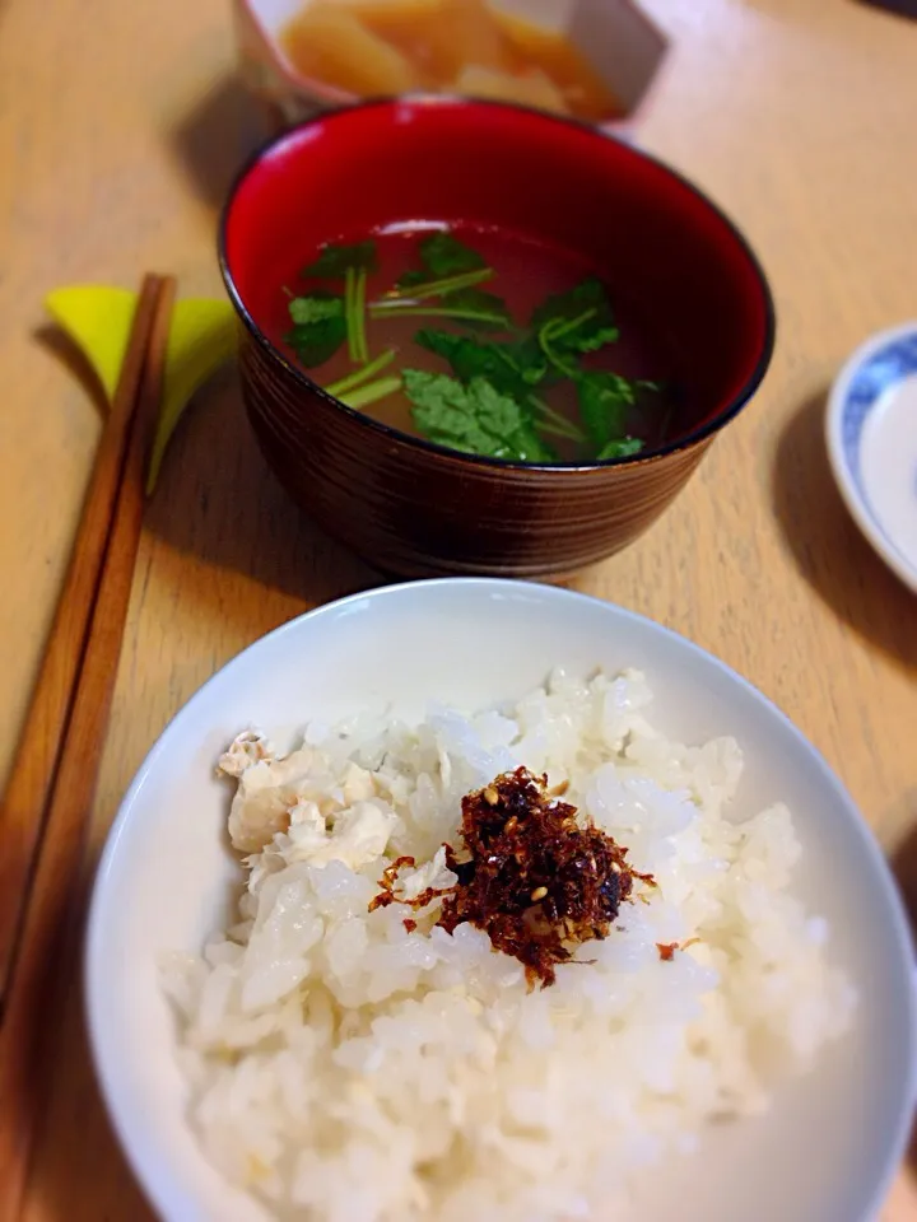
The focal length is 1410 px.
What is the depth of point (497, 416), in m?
0.291
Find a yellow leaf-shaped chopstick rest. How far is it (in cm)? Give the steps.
Location: (182, 351)
Endpoints: (50, 293), (205, 379)
Apparent size = √((205 − 50)² + (379 − 293)²) = 177 px
Actual size ≈ 4.0 cm
Distance from the camera = focal length × actual size / apparent size = 1410 × 4.0 / 177 = 31.9 cm
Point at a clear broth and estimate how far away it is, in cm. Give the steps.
Location: (521, 299)
Endpoints: (284, 284), (670, 368)
Apparent size = √((670 − 284)² + (368 − 284)²) = 395 px
Actual size ≈ 8.8 cm
Distance from the camera = focal length × actual size / apparent size = 1410 × 8.8 / 395 = 31.4 cm
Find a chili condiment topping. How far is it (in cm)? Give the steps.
Location: (529, 875)
Endpoints: (399, 859), (618, 908)
Apparent size = √((618 − 399)² + (908 − 859)²) = 224 px
Actual size ≈ 3.8 cm
Distance from the camera = focal length × actual size / apparent size = 1410 × 3.8 / 224 = 23.9 cm
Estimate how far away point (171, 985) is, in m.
0.227
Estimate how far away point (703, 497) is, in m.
0.336
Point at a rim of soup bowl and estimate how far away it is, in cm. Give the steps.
Location: (438, 448)
Endpoints: (220, 211), (767, 368)
Apparent size = √((767 − 220)² + (368 − 211)²) = 569 px
Actual size ≈ 10.4 cm
Distance from the camera = focal length × actual size / apparent size = 1410 × 10.4 / 569 = 25.8 cm
